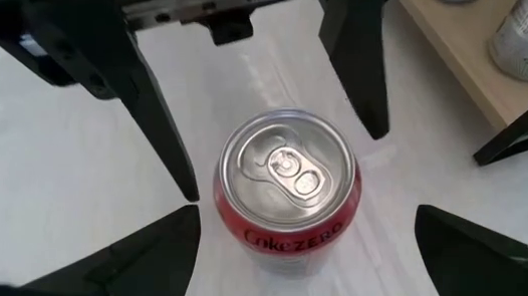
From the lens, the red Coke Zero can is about 5 in away.
